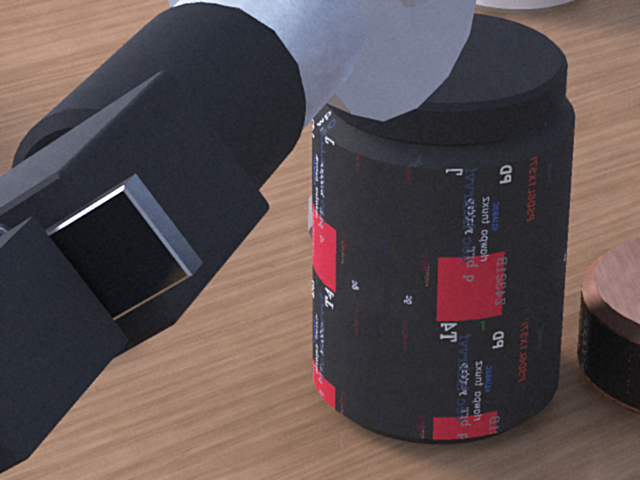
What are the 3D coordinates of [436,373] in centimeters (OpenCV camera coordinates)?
(3.8, 4.3, 69.7)

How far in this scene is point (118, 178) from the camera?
41.6 cm

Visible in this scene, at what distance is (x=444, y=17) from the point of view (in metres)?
0.574

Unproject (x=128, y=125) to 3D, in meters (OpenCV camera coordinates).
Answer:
(-0.038, -0.023, 0.426)

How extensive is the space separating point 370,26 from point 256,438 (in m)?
0.209

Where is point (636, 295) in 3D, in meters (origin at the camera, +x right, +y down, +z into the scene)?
(0.108, 0.019, 0.735)

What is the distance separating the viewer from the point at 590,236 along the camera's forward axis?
2.782ft

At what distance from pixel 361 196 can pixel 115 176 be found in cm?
26.7

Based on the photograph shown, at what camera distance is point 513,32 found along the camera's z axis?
2.320 ft

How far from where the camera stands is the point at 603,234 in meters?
0.849

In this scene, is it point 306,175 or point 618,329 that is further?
point 306,175

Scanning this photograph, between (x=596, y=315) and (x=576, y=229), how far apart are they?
0.126 meters

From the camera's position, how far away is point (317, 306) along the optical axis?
2.363ft

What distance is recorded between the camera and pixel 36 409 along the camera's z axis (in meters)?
0.380

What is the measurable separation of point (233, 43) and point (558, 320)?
0.254m

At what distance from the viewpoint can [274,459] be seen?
2.327 ft

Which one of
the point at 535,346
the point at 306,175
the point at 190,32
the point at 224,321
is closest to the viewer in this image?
the point at 190,32

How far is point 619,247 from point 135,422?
0.183 metres

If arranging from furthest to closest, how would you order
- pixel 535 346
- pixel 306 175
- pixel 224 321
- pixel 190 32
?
pixel 306 175
pixel 224 321
pixel 535 346
pixel 190 32

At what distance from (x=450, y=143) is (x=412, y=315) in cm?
6.1

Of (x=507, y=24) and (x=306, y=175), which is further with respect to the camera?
(x=306, y=175)

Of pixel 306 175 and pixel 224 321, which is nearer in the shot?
pixel 224 321

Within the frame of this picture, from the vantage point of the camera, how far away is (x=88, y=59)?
39.49 inches
